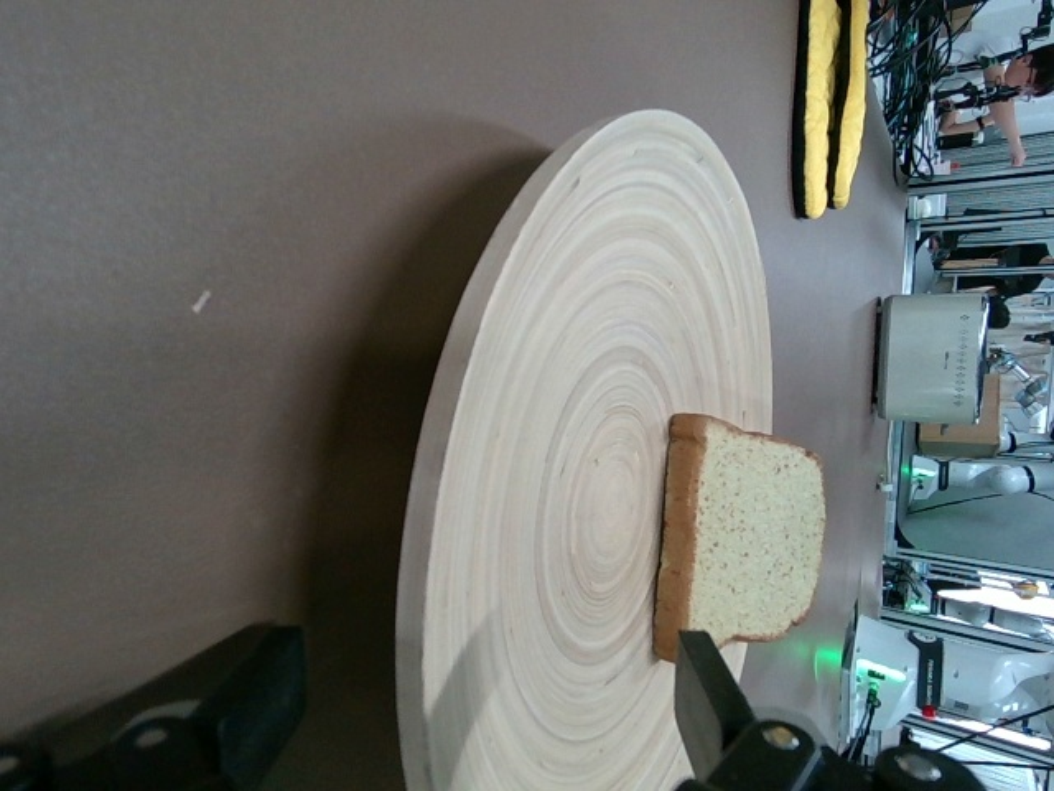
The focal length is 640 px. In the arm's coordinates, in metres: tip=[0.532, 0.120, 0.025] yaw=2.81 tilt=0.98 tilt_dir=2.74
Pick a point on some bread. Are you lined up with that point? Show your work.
Bread: at (745, 536)
Going straight down, the gripper lands at: (467, 635)
Error right in the image ≈ 0.202 m
Error up in the image ≈ -0.033 m (measured in the arm's xy plane; from this camera angle, the point appears above the landing spot)
Image right, in the arm's axes = (cos(yaw), sin(yaw)) = (cos(2.81), sin(2.81)) = (-0.946, 0.326)
Image up, in the arm's axes = (-sin(yaw), cos(yaw)) = (-0.326, -0.946)
Move = error right * image right + error up * image up = 0.202 * (-0.946, 0.326) + (-0.033) * (-0.326, -0.946) = (-0.180, 0.097) m
Target = tip + move = (0.532, 0.120) + (-0.180, 0.097) = (0.352, 0.217) m
Distance to move = sqrt((-0.180)^2 + 0.097^2) = 0.204 m
Lined up (within 0.02 m)? 0.204 >= 0.02, so no
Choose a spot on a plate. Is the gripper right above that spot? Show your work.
Plate: at (560, 445)
Going straight down, the gripper lands at: (467, 635)
Error right in the image ≈ 0.070 m
Error up in the image ≈ 0.037 m
Image right, in the arm's axes = (cos(yaw), sin(yaw)) = (cos(2.81), sin(2.81)) = (-0.946, 0.326)
Image up, in the arm's axes = (-sin(yaw), cos(yaw)) = (-0.326, -0.946)
Move = error right * image right + error up * image up = 0.070 * (-0.946, 0.326) + 0.037 * (-0.326, -0.946) = (-0.078, -0.012) m
Target = tip + move = (0.532, 0.120) + (-0.078, -0.012) = (0.454, 0.108) m
Distance to move = sqrt((-0.078)^2 + (-0.012)^2) = 0.079 m
Lined up (within 0.02 m)? 0.079 >= 0.02, so no
